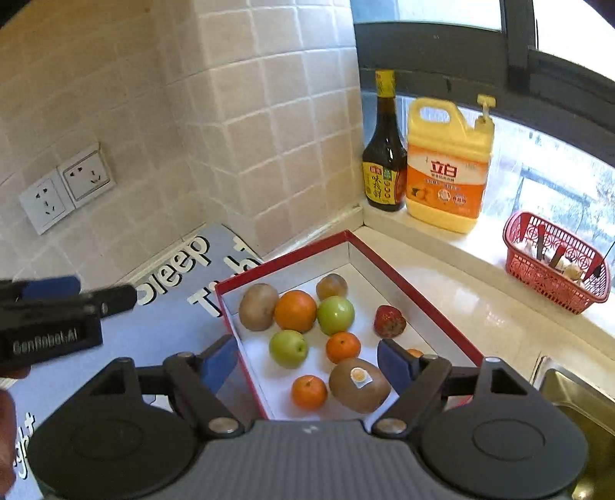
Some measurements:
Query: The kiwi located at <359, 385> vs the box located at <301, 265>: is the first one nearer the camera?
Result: Yes
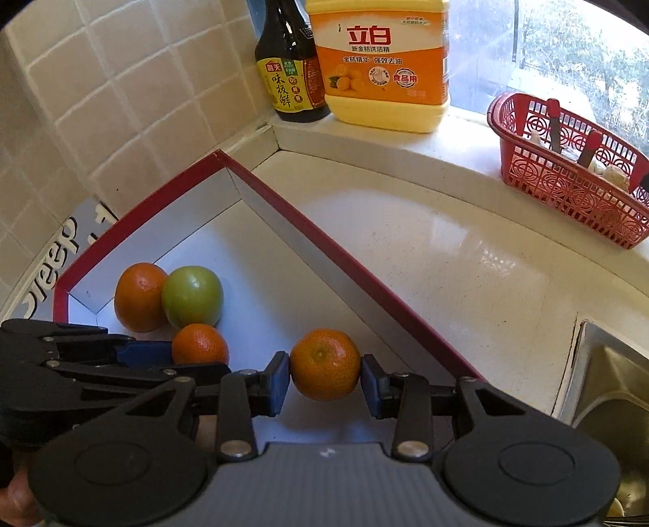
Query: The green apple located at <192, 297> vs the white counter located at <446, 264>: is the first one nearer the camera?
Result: Yes
